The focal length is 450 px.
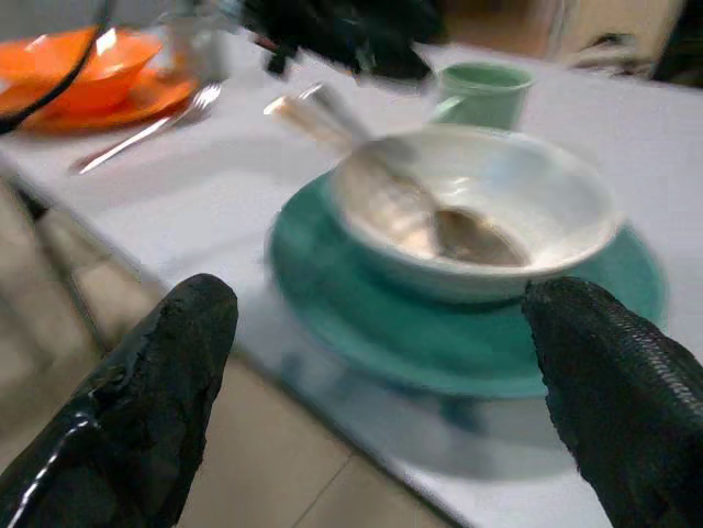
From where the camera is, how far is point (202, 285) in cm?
9.0

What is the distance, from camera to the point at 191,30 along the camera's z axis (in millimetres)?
530

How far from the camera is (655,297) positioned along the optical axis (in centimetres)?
23.5

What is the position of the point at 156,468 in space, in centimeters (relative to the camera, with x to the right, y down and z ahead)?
(-2.8, 3.0, 6.4)

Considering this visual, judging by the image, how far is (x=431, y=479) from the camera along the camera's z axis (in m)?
0.183

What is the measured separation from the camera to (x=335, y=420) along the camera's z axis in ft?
0.665

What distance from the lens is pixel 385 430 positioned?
19.9 cm

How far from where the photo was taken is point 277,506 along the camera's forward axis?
2.640ft

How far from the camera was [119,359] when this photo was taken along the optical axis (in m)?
0.065

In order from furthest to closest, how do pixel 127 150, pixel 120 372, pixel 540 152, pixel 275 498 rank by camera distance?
1. pixel 275 498
2. pixel 127 150
3. pixel 540 152
4. pixel 120 372

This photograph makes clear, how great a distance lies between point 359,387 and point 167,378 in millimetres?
156

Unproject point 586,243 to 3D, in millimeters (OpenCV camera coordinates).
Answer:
(121, -8, 230)

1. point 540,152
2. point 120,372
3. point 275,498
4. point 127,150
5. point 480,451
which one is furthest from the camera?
point 275,498

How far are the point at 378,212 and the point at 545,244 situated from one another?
0.325 ft

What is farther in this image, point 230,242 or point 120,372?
point 230,242

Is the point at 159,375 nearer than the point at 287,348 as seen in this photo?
Yes

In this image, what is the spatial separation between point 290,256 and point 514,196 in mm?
143

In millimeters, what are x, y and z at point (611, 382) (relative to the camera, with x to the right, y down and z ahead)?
(41, 19, 70)

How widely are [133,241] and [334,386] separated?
191 mm

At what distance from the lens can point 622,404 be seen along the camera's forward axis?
6.8cm

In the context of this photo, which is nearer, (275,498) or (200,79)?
(200,79)

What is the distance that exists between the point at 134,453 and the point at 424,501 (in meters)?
0.150

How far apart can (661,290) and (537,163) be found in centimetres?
9.8
